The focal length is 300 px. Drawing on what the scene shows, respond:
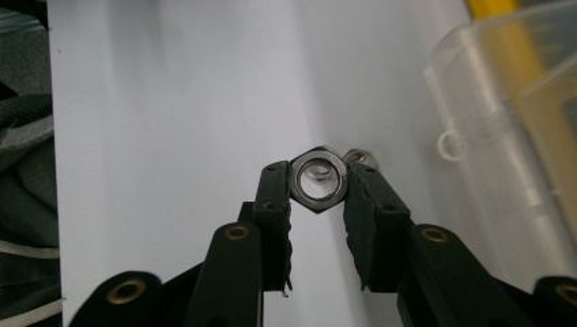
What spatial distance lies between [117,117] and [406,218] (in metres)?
0.213

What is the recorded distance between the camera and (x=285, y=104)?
0.681 feet

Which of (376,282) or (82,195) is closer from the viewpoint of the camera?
(376,282)

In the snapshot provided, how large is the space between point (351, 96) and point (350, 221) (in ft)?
0.422

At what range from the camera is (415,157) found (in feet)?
0.632

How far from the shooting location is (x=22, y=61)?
945mm

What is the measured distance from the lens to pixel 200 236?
189 mm

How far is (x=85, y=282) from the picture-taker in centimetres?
18.7

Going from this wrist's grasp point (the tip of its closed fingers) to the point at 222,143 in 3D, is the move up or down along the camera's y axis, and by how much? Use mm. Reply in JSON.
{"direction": "up", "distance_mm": 20}

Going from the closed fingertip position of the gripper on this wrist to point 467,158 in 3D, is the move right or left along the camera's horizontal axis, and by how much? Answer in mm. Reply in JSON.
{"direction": "right", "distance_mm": 50}

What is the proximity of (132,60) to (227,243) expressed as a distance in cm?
21.2

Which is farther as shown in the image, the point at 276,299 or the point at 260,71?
the point at 260,71

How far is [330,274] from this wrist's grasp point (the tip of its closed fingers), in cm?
9.1

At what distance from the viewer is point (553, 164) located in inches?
6.62

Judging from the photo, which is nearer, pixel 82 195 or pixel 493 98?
pixel 493 98

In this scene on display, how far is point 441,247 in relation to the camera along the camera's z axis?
0.066m

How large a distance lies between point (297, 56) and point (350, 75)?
4.1 centimetres

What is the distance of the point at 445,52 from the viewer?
9.8 centimetres

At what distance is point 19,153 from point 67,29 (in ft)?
0.431

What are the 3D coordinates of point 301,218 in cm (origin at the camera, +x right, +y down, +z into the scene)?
(0.8, 3.5, 18.8)

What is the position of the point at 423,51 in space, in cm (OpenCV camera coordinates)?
(9.7, -8.0, 21.1)

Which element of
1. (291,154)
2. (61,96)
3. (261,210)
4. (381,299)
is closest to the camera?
(261,210)

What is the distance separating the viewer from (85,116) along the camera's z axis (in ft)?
0.706

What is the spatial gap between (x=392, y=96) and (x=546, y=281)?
161 millimetres

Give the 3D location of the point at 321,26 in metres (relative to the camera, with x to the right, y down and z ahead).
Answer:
(0.025, -0.103, 0.221)

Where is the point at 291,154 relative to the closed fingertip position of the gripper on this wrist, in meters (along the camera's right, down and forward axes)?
(-0.006, -0.012, 0.087)

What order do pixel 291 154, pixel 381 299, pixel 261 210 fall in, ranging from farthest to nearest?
pixel 291 154, pixel 381 299, pixel 261 210
